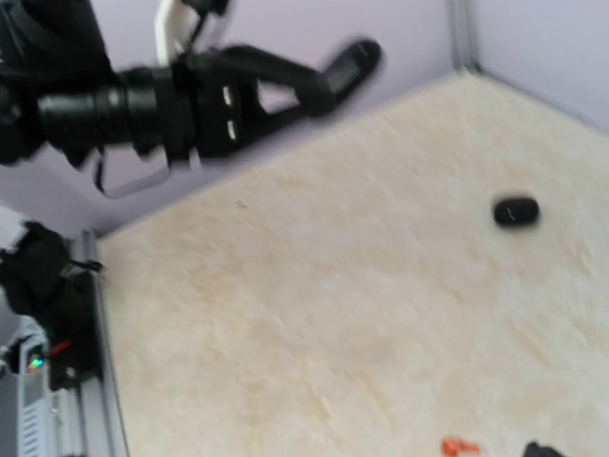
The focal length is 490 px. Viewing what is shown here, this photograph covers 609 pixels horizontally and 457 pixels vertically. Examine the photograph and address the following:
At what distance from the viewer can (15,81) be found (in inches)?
11.67

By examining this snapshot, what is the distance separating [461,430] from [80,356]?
1.389ft

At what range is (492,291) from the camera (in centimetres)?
46.5

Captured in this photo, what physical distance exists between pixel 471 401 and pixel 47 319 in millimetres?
474

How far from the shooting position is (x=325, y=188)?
26.61 inches

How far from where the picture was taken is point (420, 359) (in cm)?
43.1

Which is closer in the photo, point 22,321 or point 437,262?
point 437,262

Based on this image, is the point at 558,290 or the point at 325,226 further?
the point at 325,226

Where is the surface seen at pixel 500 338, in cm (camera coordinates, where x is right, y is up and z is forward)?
(18.6, -10.1, 42.3)

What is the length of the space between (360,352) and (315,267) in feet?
0.45

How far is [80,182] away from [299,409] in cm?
51.2

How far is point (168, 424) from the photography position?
448 mm

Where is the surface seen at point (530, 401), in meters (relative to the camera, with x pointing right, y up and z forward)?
(0.192, -0.144, 0.369)

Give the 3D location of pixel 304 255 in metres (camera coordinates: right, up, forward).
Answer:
(0.006, -0.032, 0.582)

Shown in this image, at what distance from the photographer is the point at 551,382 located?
37.6cm

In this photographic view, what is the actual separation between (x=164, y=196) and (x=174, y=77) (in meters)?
0.55

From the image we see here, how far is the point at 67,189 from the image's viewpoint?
0.72m

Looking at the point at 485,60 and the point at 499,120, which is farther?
the point at 485,60

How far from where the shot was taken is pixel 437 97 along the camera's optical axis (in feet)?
2.61

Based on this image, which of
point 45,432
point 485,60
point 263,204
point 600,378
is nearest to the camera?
point 600,378

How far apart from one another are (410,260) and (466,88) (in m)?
0.42

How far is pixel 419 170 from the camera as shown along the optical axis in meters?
0.65

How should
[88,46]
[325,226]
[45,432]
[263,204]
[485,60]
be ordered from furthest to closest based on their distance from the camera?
[485,60]
[263,204]
[325,226]
[45,432]
[88,46]
